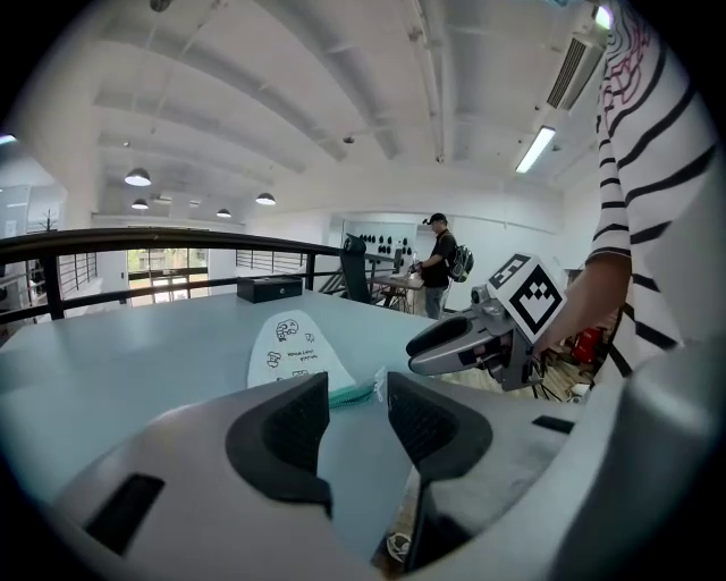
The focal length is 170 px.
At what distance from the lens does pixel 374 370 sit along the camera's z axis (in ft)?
0.970

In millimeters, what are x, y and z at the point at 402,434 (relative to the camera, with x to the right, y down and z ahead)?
(23, 80, 79)

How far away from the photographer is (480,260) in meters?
3.370

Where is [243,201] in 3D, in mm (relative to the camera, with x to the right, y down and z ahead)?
(-4158, -3158, 4949)

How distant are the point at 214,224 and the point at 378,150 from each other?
5695mm

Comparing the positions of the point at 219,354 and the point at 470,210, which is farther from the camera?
the point at 470,210

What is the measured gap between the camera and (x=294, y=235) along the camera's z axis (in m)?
5.249

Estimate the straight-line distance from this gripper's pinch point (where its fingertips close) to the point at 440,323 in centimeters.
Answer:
16.1

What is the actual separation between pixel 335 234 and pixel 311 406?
18.313ft

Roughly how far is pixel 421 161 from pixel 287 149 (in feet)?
10.982

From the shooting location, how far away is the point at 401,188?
12.546 ft

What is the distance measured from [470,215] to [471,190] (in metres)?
0.607

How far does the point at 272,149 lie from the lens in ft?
10.726

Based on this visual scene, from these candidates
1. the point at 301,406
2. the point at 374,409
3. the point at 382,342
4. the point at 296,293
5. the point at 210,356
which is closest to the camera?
the point at 301,406

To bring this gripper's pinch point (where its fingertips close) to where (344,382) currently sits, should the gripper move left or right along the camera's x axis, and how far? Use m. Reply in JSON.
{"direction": "left", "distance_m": 0.034}

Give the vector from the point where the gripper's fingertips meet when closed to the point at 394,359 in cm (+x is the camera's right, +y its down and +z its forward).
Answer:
(5.9, 8.8, 22.9)

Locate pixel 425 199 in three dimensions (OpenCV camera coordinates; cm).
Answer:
(151.2, -216.6, 362.9)

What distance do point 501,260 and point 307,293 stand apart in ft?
13.667

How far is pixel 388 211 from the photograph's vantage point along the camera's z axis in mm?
4053

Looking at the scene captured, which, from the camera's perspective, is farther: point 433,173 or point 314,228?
point 314,228

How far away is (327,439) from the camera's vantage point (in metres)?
0.154

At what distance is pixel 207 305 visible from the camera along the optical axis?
470 millimetres

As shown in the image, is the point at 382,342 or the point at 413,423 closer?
the point at 413,423

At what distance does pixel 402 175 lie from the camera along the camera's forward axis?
375.1 centimetres

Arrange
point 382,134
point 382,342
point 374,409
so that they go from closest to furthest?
point 374,409, point 382,342, point 382,134

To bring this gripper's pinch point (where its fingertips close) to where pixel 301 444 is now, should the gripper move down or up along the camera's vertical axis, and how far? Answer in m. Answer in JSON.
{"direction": "down", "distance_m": 0.021}

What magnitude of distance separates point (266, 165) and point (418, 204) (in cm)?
426.6
